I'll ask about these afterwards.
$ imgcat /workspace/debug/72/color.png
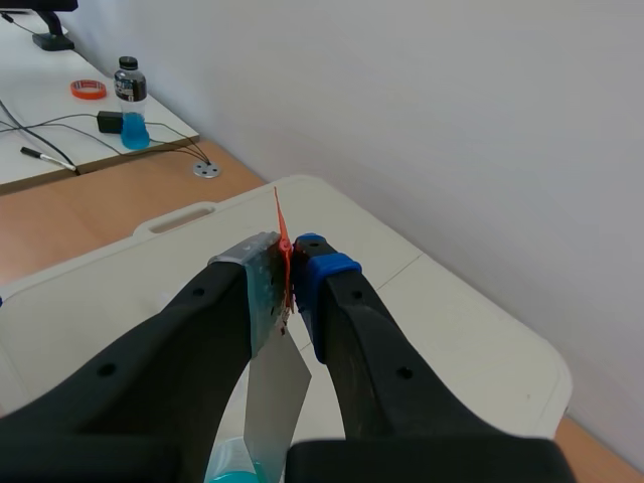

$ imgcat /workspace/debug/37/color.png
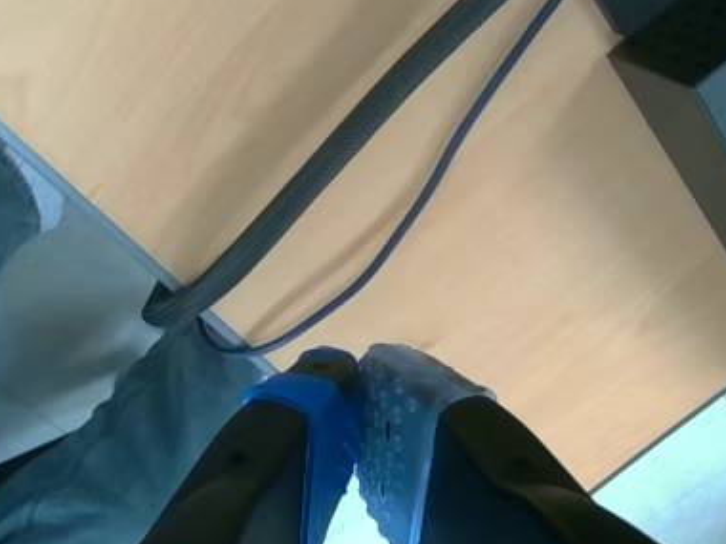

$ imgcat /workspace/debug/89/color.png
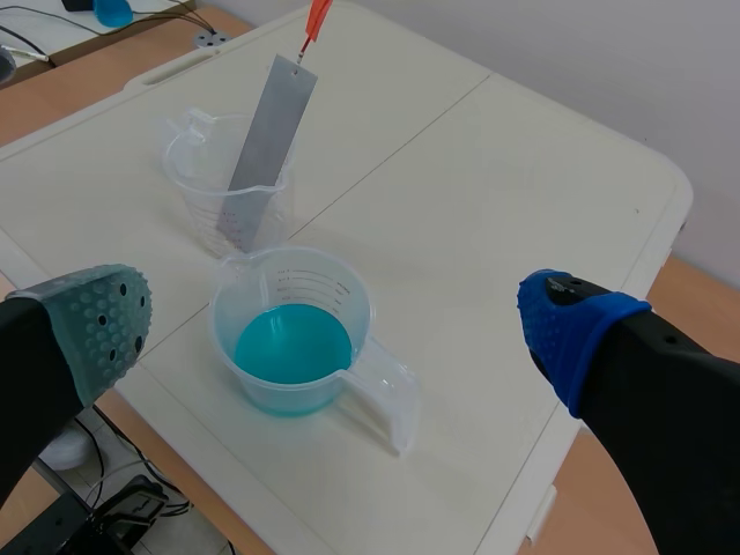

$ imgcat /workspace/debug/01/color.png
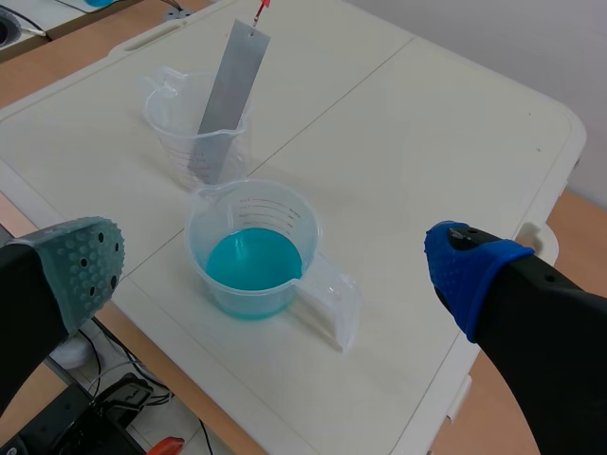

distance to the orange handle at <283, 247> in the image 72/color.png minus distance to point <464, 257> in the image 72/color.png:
-24.4 inches
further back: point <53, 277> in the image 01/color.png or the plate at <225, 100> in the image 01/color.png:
the plate at <225, 100> in the image 01/color.png
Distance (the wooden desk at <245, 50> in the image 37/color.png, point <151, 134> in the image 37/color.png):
2.3 inches
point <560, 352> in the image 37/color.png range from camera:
17.4 inches
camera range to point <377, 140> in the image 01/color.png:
17.0 inches
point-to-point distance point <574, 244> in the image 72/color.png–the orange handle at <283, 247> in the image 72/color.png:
24.7 inches
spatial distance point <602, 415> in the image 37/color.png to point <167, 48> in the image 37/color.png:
12.8 inches
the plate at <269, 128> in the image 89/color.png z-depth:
13.3 inches
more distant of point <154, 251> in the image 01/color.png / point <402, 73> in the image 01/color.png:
point <402, 73> in the image 01/color.png
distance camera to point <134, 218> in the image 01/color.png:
13.9 inches
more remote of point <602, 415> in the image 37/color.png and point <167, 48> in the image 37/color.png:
point <602, 415> in the image 37/color.png
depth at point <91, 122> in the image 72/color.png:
41.4 inches
